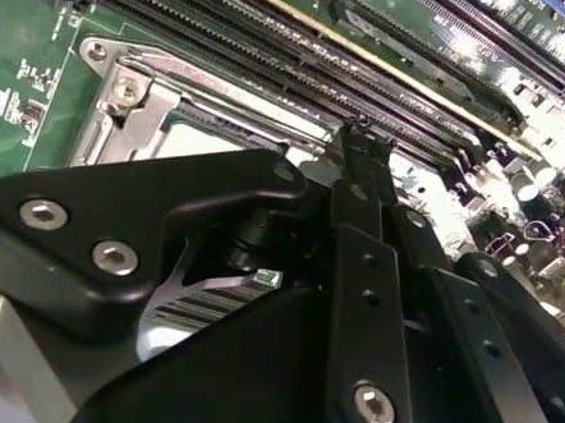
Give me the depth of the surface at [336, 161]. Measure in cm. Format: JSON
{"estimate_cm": 15.1}
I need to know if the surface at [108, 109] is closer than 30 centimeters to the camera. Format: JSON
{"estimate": true}
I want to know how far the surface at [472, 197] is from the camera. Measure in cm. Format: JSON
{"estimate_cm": 17.7}
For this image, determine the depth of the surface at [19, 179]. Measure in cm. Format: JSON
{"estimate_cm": 8.0}
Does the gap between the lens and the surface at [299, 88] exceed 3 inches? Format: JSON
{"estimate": true}
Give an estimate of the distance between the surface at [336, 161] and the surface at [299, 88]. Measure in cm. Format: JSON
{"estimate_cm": 2.8}
